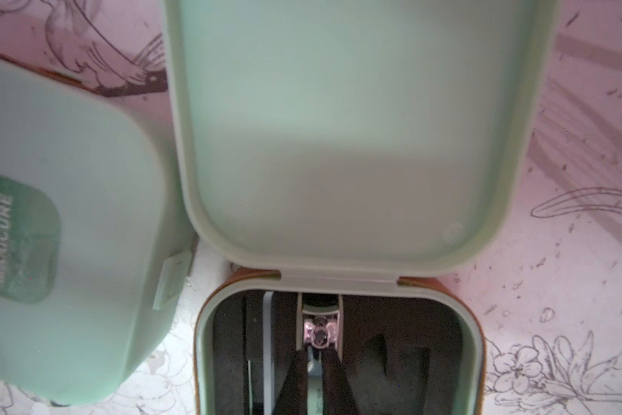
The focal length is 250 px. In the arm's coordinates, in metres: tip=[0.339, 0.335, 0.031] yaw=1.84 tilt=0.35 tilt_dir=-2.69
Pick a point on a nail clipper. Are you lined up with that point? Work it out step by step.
Nail clipper: pixel (320, 330)
Spot straight below the gripper: (316, 358)
Error right in the picture ≈ 0.001 m
Error up in the picture ≈ 0.012 m
Picture right, in the arm's axes = (cos(yaw), sin(yaw)) = (cos(1.84), sin(1.84)) = (-0.266, 0.964)
Picture up, in the arm's axes = (-sin(yaw), cos(yaw)) = (-0.964, -0.266)
Move = error right × picture right + error up × picture up = 0.001 × (-0.266, 0.964) + 0.012 × (-0.964, -0.266) = (-0.012, -0.002) m
New position = tip + move = (0.339, 0.335) + (-0.012, -0.002) = (0.327, 0.333) m
Distance to move = √((-0.012)² + (-0.002)²) = 0.012 m
Lined up (within 0.02 m)? 0.012 < 0.02, so yes
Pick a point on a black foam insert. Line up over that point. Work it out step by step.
Black foam insert: pixel (388, 371)
Spot straight below the gripper: (316, 358)
Error right in the picture ≈ 0.029 m
Error up in the picture ≈ -0.007 m
Picture right, in the arm's axes = (cos(yaw), sin(yaw)) = (cos(1.84), sin(1.84)) = (-0.266, 0.964)
Picture up, in the arm's axes = (-sin(yaw), cos(yaw)) = (-0.964, -0.266)
Move = error right × picture right + error up × picture up = 0.029 × (-0.266, 0.964) + (-0.007) × (-0.964, -0.266) = (-0.001, 0.030) m
New position = tip + move = (0.339, 0.335) + (-0.001, 0.030) = (0.338, 0.365) m
Distance to move = √((-0.001)² + 0.030²) = 0.030 m
Already lined up (within 0.02 m)? 0.030 ≥ 0.02, so no
